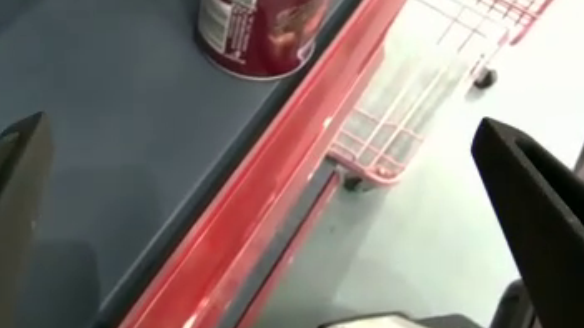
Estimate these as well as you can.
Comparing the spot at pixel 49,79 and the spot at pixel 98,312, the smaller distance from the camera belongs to the spot at pixel 98,312.
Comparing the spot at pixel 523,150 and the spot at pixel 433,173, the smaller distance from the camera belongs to the spot at pixel 523,150.
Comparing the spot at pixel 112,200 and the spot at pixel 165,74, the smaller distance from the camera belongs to the spot at pixel 112,200.
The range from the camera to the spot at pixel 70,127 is 24.5 cm.
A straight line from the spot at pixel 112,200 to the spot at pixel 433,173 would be 128.3 cm long.
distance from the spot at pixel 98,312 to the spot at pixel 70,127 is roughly 8.8 cm
